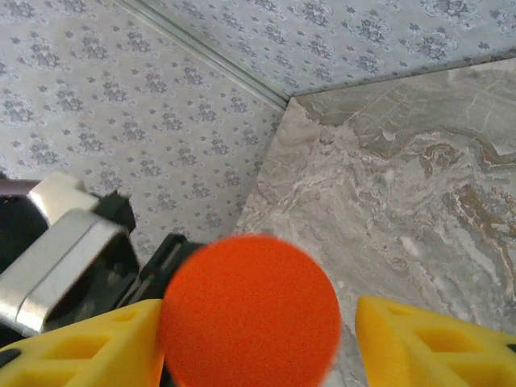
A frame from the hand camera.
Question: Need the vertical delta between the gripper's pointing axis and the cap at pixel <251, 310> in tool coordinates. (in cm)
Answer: Up 0.5cm.

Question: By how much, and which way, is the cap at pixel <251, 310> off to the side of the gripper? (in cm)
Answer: Left 0.3cm.

